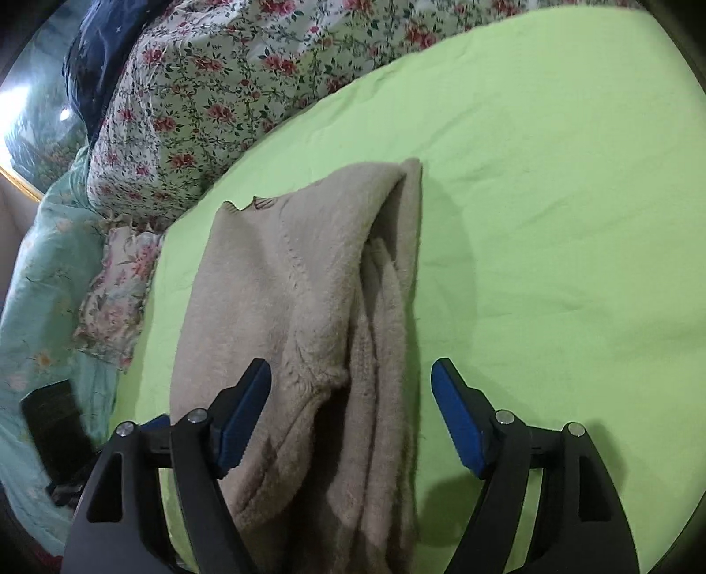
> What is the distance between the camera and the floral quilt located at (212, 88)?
Somewhere near 11.9 inches.
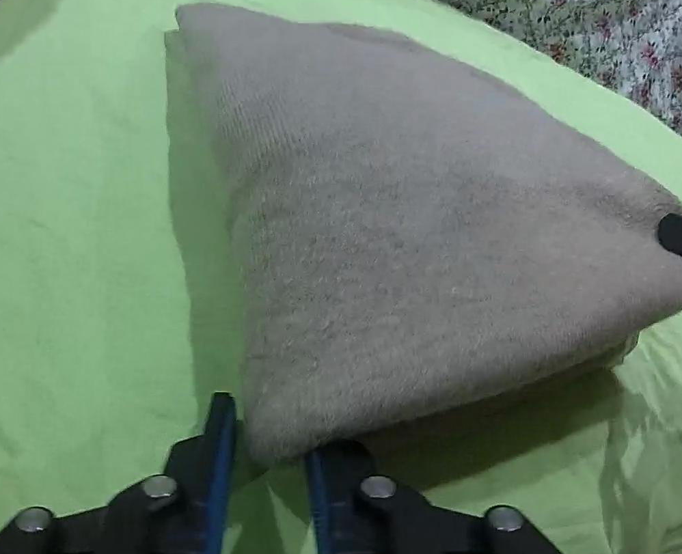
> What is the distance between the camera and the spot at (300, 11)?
Somewhere near 14.7 inches.
